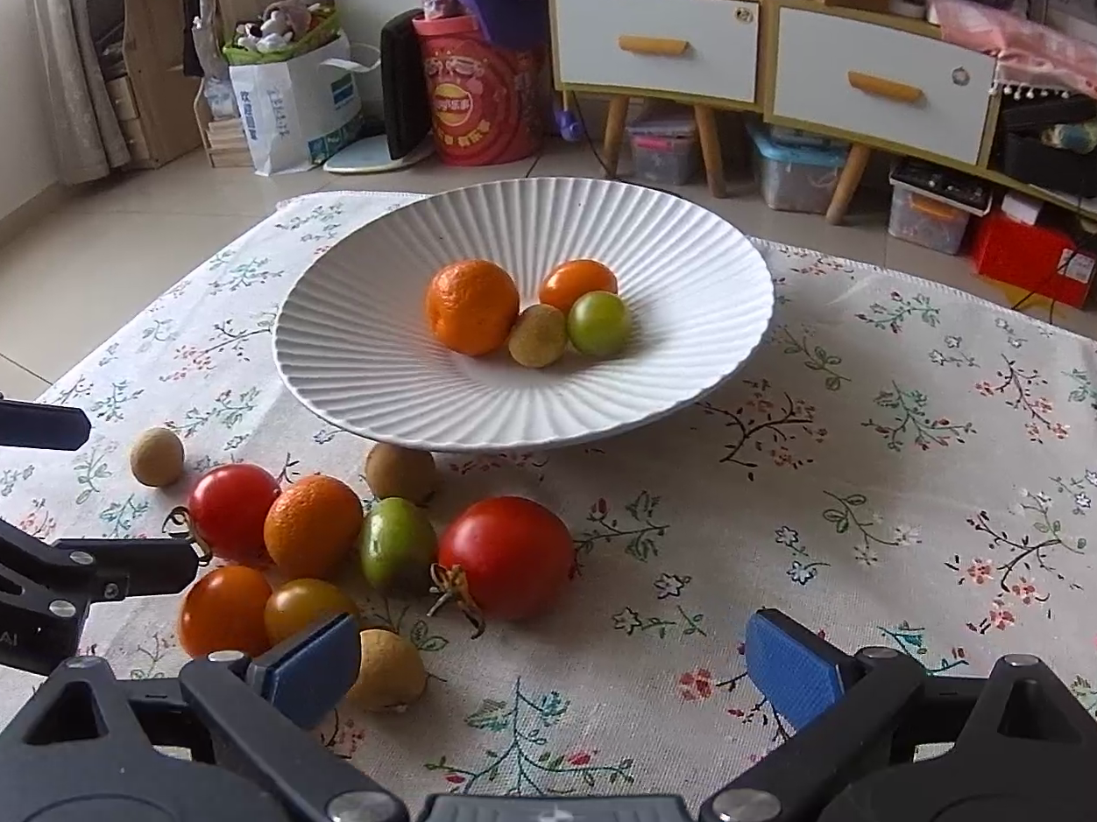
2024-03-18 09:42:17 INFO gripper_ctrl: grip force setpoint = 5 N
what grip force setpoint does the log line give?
the grip force setpoint is 5 N.
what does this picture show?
it shows robot grippers by a table with a floral cloth, where small colorful fruits and tomatoes sit on and around a white fluted plate.
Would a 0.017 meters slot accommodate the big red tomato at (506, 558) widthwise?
no
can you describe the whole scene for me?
a white ridged plate with a few small round fruits on it sits on a table covered by a floral cloth, and more fruits and tomatoes in red, orange, green and tan lie in front of it. black gripper parts with blue pads show at the bottom, and another dark gripper reaches in from the left. behind the table there's a tiled floor with cabinets, a red tub, a white bag and some storage boxes.
